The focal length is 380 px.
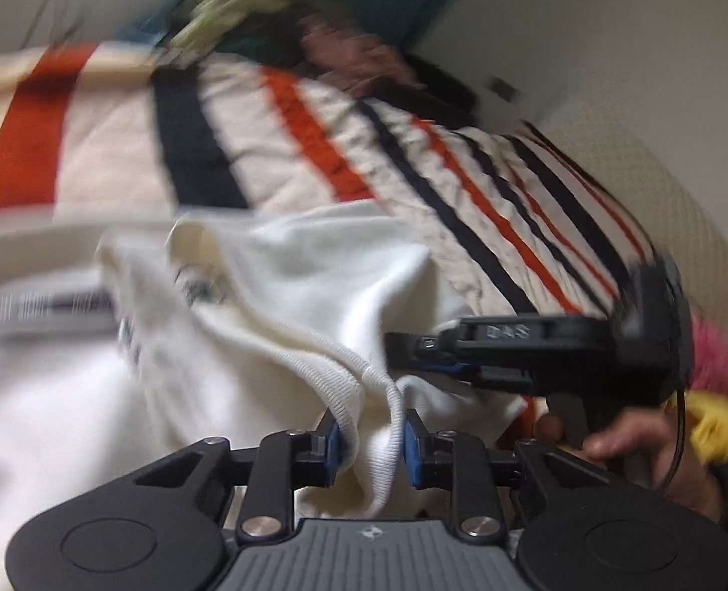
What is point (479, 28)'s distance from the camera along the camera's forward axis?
5.477 ft

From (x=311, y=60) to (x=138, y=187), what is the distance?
1299 millimetres

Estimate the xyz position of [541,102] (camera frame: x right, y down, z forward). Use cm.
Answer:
(86.5, -97.4, 152.8)

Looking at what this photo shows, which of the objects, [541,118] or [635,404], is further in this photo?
[541,118]

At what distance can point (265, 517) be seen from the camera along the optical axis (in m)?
0.062

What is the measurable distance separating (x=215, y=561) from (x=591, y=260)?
1239 millimetres

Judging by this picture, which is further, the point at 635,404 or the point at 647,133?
the point at 647,133

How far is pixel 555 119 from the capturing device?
149.5 centimetres

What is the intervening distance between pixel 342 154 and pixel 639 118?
155.9 cm

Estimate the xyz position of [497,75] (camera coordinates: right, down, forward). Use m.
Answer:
(0.698, -1.194, 1.663)

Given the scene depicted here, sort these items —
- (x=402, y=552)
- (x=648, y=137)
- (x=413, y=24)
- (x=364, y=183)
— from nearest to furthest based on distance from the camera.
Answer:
(x=402, y=552) < (x=364, y=183) < (x=648, y=137) < (x=413, y=24)

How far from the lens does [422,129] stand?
87.6cm

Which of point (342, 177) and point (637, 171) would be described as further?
point (637, 171)

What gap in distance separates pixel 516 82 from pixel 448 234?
160.6 cm

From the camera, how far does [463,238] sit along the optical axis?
0.572 meters

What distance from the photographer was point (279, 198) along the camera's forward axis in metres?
0.402

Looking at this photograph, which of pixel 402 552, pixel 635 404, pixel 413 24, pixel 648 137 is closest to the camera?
pixel 402 552

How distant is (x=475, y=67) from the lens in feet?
5.734

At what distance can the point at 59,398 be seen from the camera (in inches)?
5.76

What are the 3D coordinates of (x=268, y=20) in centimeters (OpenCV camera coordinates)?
(-37.1, -107.8, 113.6)

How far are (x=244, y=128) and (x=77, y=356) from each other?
41.2cm

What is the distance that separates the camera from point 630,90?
121.0 centimetres

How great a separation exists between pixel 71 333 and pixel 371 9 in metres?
2.242
